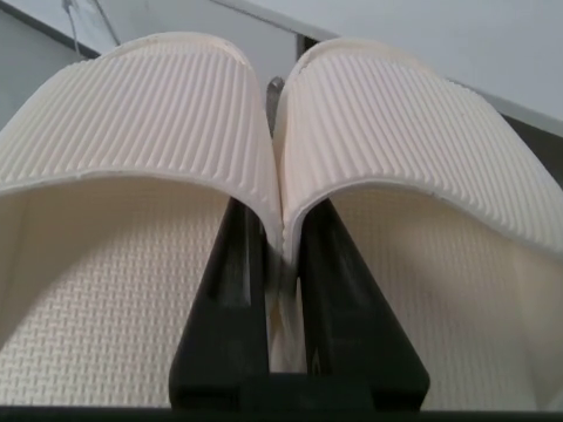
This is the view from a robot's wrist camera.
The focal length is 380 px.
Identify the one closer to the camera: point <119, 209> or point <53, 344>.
Point <53, 344> is the nearer one.

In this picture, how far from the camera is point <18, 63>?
Depth: 157.2 cm.

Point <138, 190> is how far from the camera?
19.4 cm from the camera.

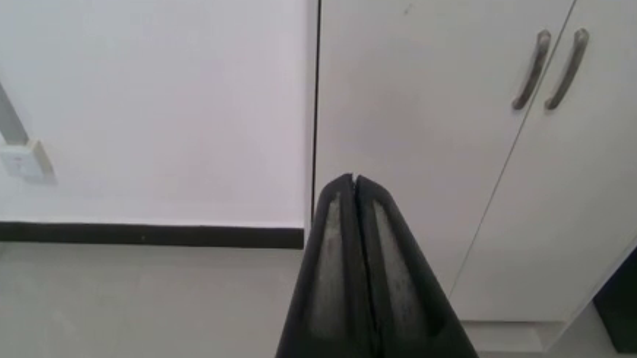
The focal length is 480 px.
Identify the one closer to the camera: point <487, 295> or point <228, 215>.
Point <487, 295> is the nearer one.

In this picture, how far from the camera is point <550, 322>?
Depth: 104.1 cm.

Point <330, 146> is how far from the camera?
62.4 cm from the camera.

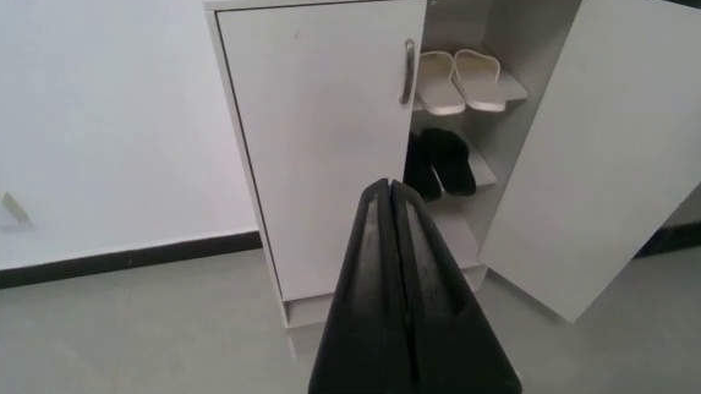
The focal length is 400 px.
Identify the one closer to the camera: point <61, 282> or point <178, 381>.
Point <178, 381> is the nearer one.

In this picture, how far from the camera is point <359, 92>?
Depth: 58.5 cm.

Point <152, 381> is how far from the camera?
98.0 cm from the camera.

